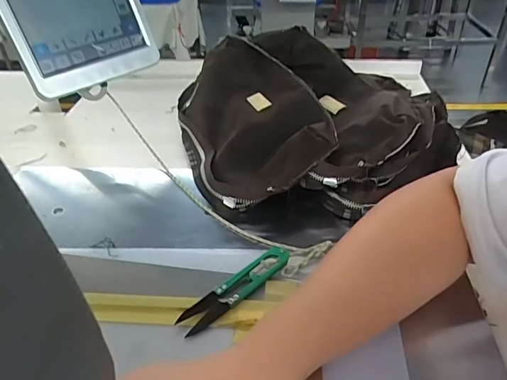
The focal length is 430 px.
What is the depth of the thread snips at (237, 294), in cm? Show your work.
Edge pixels: (187, 333), (289, 256)
Actual span ≈ 10.2 cm
Span in pixels = √((289 − 187)² + (333 − 256)²) = 128 px
Depth = focal length × actual span / span in pixels = 430 × 10.2 / 128 = 34.3 cm
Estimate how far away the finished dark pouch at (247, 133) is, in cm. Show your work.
Edge pixels: (207, 52), (318, 163)
Actual span ≈ 17.6 cm
Span in pixels = √((318 − 207)² + (163 − 52)²) = 157 px
Depth = focal length × actual span / span in pixels = 430 × 17.6 / 157 = 48.2 cm
